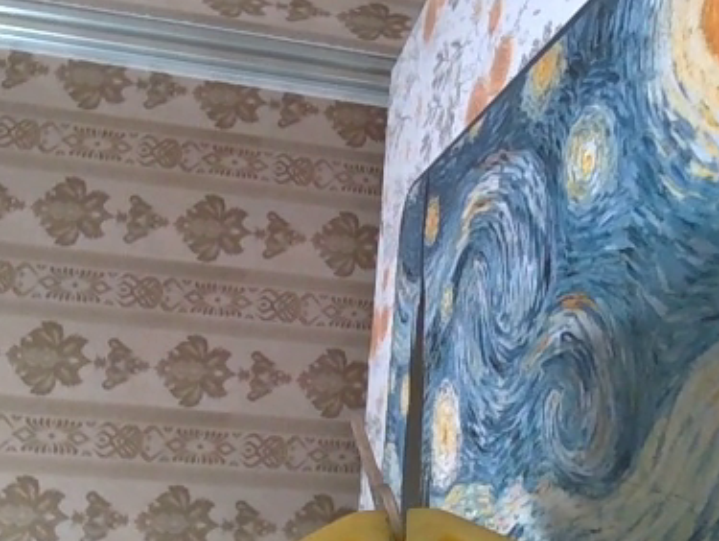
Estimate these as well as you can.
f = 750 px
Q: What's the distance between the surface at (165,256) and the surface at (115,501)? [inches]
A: 9.2 inches
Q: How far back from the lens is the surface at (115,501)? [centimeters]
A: 69.9 centimeters
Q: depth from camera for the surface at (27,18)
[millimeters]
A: 737 millimeters
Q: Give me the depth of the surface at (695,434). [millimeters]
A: 72 millimeters
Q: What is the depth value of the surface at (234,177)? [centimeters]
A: 77.0 centimeters
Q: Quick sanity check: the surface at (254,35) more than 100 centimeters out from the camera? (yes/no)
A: No
